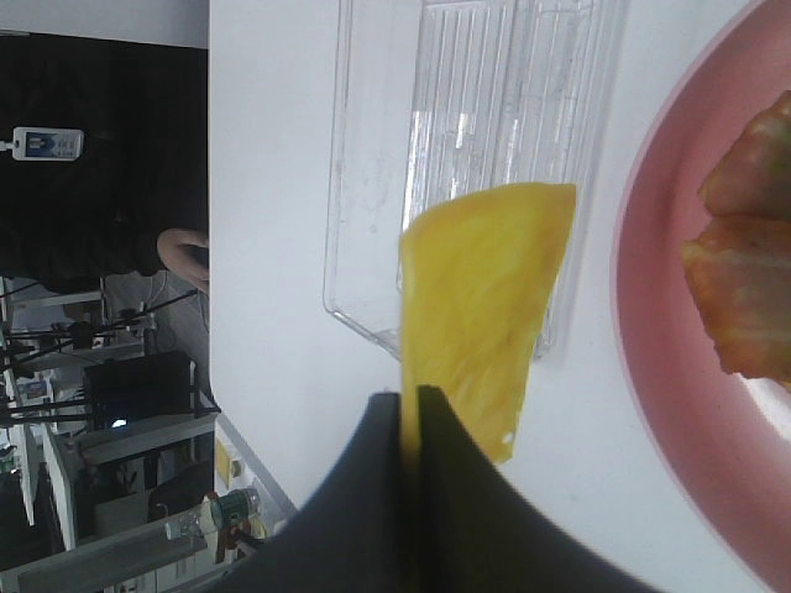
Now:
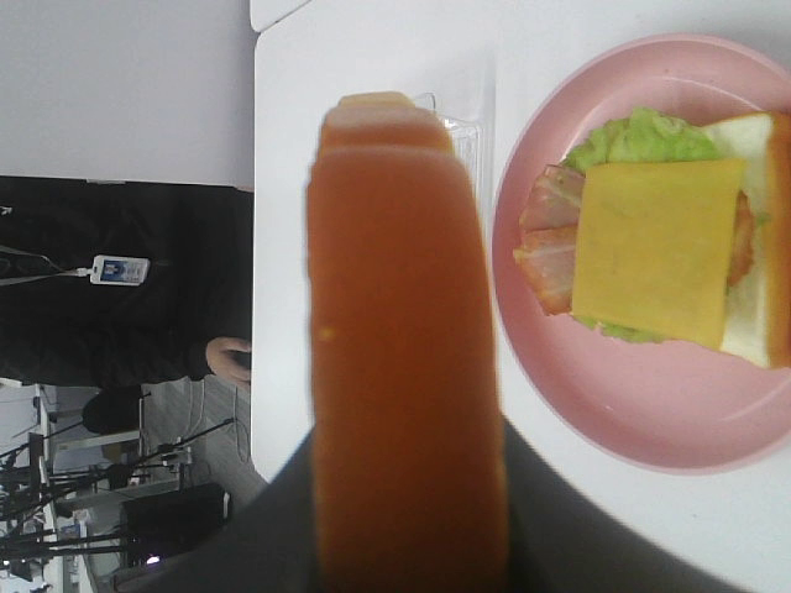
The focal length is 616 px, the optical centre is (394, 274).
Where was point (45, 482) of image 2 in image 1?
[1, 345]
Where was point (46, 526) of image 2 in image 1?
[6, 392]
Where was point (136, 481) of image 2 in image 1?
[101, 340]
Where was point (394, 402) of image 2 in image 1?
moved
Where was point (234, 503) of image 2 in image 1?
[199, 371]
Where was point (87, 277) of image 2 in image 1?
[7, 152]
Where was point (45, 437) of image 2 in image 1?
[1, 296]
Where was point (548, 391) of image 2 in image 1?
[704, 481]
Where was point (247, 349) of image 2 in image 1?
[205, 243]
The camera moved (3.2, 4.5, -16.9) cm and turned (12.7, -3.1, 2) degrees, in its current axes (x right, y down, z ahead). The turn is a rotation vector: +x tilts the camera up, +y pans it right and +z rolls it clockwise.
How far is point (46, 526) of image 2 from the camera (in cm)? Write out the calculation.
Same point in image 1: (6, 392)
Lens distortion: small
Corrected for the turn = (6, 392) rotated by (-12.7, 3.1, -2) degrees = (32, 550)
Shift in y = 550 - 526 = 24 px
Pixels from centre = 550 - 274 = 276 px
Depth = (focal length × move down - pixels from centre × move ahead) / shift = (616 × 4.5 - 276 × (-16.9)) / 24 = (2772 - (-4664.4)) / 24 = 7436.4 / 24 = 309.8 cm
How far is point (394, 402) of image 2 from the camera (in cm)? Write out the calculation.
Same point in image 1: it moved, so can't triangulate
Depth by eye ≈ 6.8 cm
